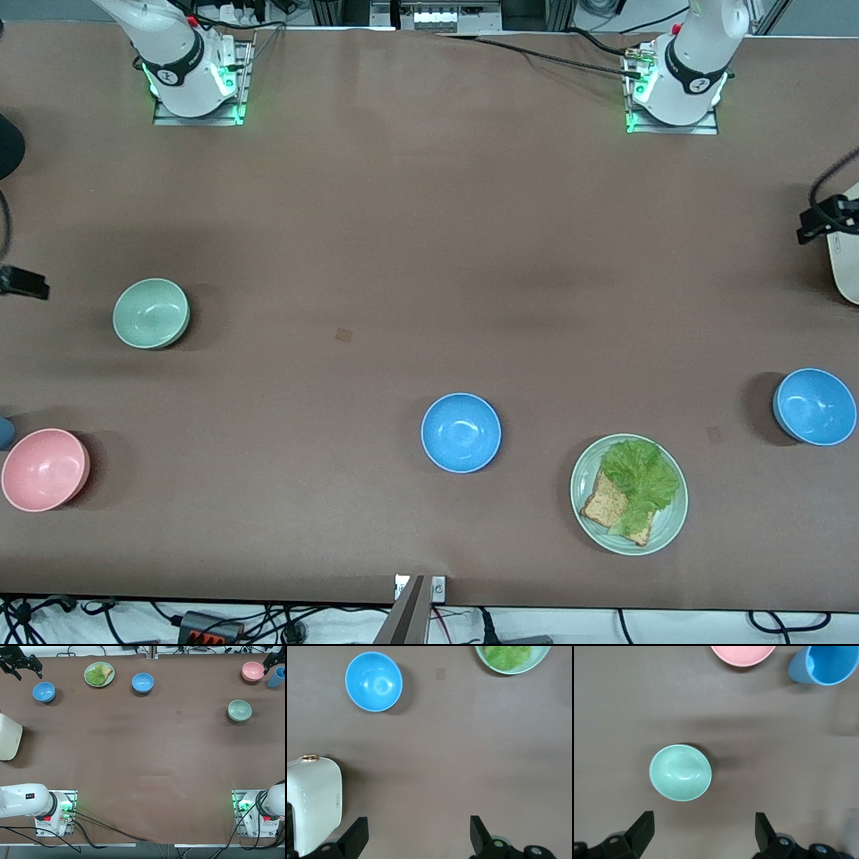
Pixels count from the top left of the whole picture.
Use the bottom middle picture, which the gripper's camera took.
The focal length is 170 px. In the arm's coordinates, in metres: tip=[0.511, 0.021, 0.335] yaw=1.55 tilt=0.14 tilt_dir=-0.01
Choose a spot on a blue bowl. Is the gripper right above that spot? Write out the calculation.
Blue bowl: pixel (374, 681)
Going straight down, the gripper lands at: (426, 749)
Error right in the picture ≈ -0.134 m
Error up in the picture ≈ 0.186 m
Picture right, in the arm's axes = (cos(yaw), sin(yaw)) = (cos(1.55), sin(1.55)) = (0.021, 1.000)
Picture up, in the arm's axes = (-sin(yaw), cos(yaw)) = (-1.000, 0.021)
Move = error right * picture right + error up * picture up = -0.134 * (0.021, 1.000) + 0.186 * (-1.000, 0.021) = (-0.189, -0.130) m
Goal = tip + move = (0.511, 0.021) + (-0.189, -0.130) = (0.322, -0.109) m
Length of the move = sqrt((-0.189)^2 + (-0.130)^2) = 0.229 m
Lined up (within 0.02 m)? 0.229 >= 0.02, so no
